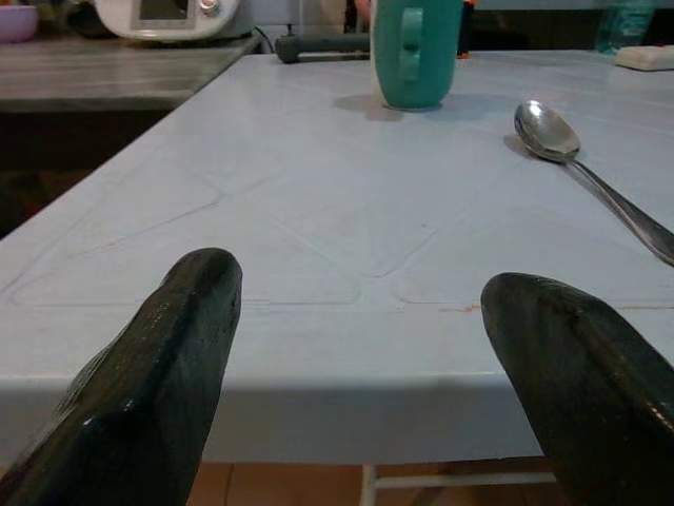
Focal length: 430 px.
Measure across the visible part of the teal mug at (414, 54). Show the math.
Physical size ~ 7.4 cm
Edges: (371, 54), (455, 54)
Apparent size = 455 - 371 = 84 px
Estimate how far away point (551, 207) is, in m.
0.23
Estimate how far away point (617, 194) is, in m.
0.23
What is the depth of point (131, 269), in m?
0.18
